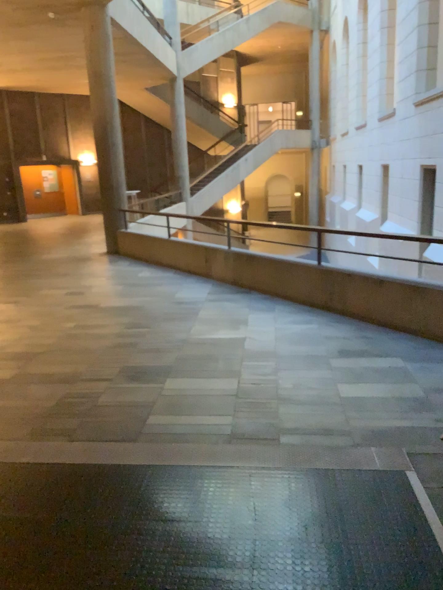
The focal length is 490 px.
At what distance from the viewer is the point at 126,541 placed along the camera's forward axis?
221 cm

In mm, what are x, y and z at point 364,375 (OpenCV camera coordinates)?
(1146, 694, 3938)

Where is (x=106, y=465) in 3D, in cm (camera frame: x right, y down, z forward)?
(-66, 102, 284)

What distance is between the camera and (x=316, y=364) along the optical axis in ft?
13.8

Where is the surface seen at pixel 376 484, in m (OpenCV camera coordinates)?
(0.80, 1.01, 2.56)

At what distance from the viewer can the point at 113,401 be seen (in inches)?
145

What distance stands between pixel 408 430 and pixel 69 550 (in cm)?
208

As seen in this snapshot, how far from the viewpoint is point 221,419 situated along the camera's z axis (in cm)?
336

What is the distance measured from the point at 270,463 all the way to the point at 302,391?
3.26ft

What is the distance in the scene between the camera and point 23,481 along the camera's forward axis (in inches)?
107

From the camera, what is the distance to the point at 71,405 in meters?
3.64

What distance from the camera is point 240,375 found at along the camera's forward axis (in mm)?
4051

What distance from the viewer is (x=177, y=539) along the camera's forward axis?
221 centimetres

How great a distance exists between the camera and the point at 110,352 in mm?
4660

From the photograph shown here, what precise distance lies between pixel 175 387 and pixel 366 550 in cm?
206

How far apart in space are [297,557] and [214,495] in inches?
22.4

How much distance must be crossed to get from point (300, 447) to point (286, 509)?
24.0 inches
